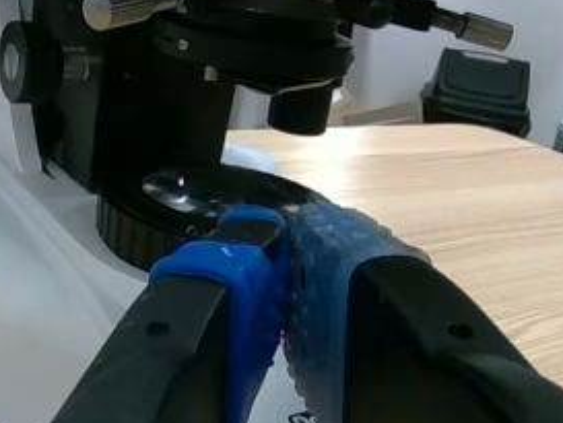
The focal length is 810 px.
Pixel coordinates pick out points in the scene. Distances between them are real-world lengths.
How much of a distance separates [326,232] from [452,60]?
2.288m

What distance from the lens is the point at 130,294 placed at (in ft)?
0.614

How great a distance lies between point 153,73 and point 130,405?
6.21 inches

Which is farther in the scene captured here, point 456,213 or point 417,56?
point 417,56

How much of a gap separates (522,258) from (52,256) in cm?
32.2

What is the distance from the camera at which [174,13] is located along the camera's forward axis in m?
0.194

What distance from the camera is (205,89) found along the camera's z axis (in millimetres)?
233

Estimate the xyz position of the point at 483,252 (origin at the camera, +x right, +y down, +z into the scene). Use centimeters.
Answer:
(11.2, 2.3, 46.1)

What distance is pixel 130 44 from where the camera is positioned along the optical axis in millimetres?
218

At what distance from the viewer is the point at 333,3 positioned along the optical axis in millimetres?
188

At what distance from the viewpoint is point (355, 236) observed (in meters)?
0.118

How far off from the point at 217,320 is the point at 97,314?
0.097 m

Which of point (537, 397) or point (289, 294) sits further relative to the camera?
point (289, 294)

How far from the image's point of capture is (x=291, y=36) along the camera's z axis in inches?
7.53

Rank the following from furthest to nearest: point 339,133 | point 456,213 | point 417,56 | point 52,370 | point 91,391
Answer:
point 417,56 → point 339,133 → point 456,213 → point 52,370 → point 91,391

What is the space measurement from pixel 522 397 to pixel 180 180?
0.482 feet

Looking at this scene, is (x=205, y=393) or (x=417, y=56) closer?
(x=205, y=393)

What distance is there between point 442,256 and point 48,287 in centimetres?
28.5

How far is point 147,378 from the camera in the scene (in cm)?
8.4

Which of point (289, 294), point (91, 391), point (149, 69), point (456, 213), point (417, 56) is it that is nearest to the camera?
point (91, 391)

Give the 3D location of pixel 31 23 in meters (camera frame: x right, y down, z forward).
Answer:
(-0.069, -0.052, 0.222)

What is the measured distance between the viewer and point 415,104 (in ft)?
7.714

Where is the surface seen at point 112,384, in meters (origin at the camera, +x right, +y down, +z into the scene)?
(-0.018, 0.018, 0.082)
